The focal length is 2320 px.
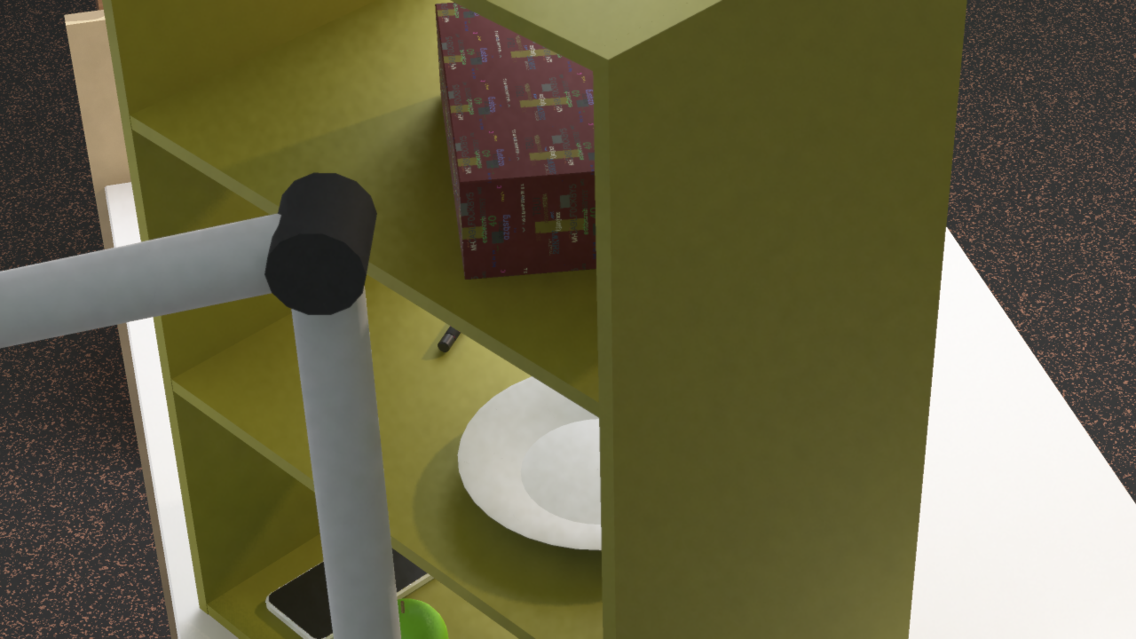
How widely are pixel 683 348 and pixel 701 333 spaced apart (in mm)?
14

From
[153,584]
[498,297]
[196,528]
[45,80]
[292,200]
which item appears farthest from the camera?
[45,80]

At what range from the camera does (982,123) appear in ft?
12.447

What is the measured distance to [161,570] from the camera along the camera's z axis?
2546 mm

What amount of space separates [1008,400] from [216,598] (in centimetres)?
68.1

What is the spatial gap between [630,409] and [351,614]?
0.222 meters

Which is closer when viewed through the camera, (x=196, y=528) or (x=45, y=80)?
(x=196, y=528)

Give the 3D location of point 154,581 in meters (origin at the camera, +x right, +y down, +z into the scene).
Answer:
(-0.527, 0.335, 2.956)

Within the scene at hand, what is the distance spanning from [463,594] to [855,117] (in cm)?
39.9

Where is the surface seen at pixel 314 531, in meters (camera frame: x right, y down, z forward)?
(-0.198, 0.166, 1.813)

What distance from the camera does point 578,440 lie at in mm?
1558

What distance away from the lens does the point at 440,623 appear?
167.2cm

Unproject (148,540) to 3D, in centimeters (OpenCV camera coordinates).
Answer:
(-54.7, 28.8, 302.0)

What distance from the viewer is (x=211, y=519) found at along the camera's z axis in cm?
172.1

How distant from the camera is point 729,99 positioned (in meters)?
1.199

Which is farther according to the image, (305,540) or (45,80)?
(45,80)

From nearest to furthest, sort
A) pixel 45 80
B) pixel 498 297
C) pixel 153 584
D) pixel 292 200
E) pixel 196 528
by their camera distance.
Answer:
pixel 292 200
pixel 498 297
pixel 196 528
pixel 153 584
pixel 45 80

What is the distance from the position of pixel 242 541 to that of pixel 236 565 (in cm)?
2.1

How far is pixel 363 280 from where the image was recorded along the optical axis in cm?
119.2

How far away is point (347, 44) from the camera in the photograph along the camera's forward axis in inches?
61.66

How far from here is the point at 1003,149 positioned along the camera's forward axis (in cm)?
373.0

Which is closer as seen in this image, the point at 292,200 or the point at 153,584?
the point at 292,200

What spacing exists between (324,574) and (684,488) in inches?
20.39
